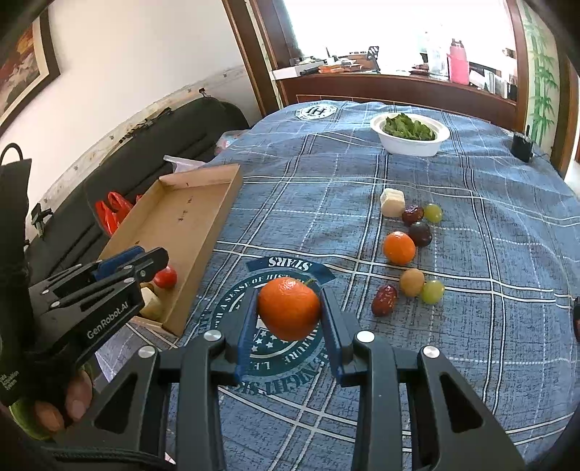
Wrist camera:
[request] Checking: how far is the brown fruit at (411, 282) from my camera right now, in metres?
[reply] 0.173
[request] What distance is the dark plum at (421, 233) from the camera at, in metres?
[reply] 0.206
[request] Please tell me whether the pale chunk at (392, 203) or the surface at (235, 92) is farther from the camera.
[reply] surface at (235, 92)
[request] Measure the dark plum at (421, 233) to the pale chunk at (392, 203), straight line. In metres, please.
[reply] 0.054
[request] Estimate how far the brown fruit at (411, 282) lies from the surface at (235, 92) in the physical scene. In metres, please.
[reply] 1.654
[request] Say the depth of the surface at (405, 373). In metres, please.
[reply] 0.062
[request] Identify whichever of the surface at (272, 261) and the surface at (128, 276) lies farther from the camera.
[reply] surface at (272, 261)
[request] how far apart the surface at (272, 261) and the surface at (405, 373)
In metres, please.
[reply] 0.202
